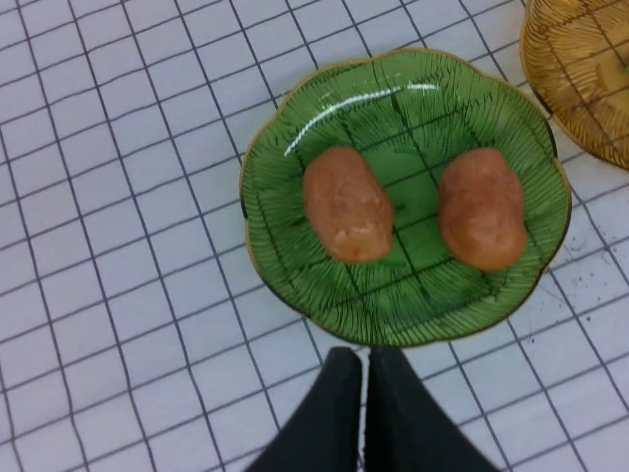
Which is nearer to the camera, would you say: point (509, 448) or point (321, 35)? Reply in plain English. Point (509, 448) is in front.
Depth to the green plate seen at (270, 151), please. Reply in plain English. Estimated at 0.469 meters.
How far does point (626, 444) lie from the point of view of this shot? Reply in plain English. I'd say 0.401 meters.
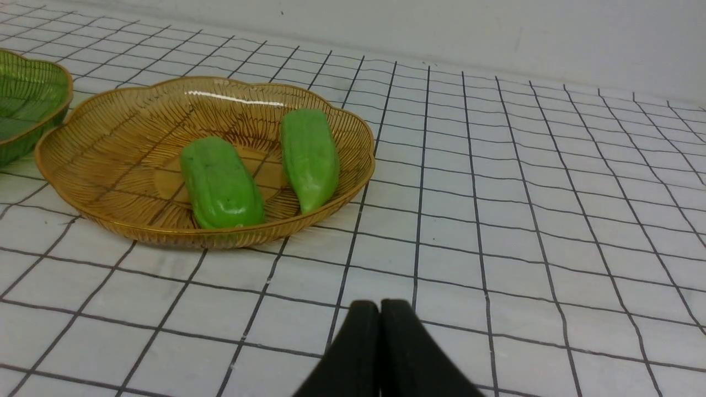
Which is nearer to the camera, would you say: the amber plate seen at (111, 220) or point (503, 25)? Reply in plain English. The amber plate seen at (111, 220) is in front.
Depth to point (374, 333), please. Reply in plain English. Estimated at 0.097 meters.
How far does point (340, 127) lie from the point of view of this shot? Reply in plain English. I'd say 0.472 meters.
